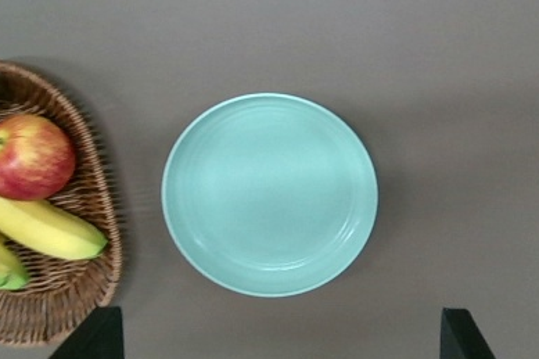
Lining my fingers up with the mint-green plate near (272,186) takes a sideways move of 3.4 centimeters to the left.
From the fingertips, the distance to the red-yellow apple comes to 36.2 centimeters.
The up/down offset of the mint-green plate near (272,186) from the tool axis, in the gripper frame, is 3.5 centimeters down.
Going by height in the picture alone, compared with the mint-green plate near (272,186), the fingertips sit lower.
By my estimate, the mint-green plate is 51.6 centimeters from the camera.
